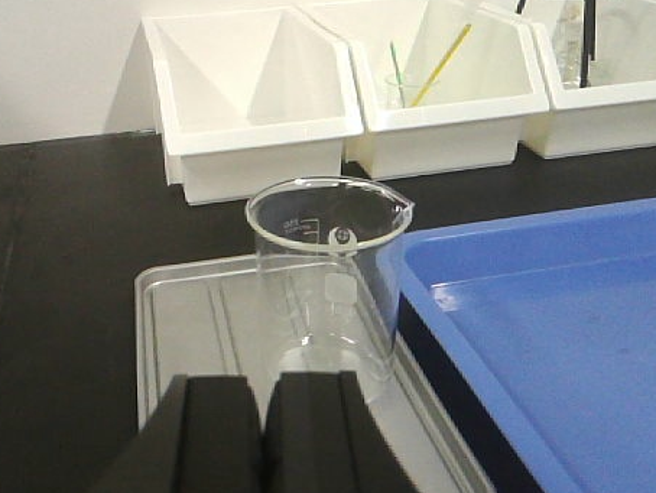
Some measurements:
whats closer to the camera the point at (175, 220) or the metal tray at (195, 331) The metal tray at (195, 331).
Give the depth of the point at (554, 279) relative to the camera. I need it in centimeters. Approximately 46 cm.
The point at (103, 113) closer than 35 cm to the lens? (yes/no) No.
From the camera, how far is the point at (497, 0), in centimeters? Approximately 77 cm.
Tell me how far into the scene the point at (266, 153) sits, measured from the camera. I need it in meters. Approximately 0.56 m.
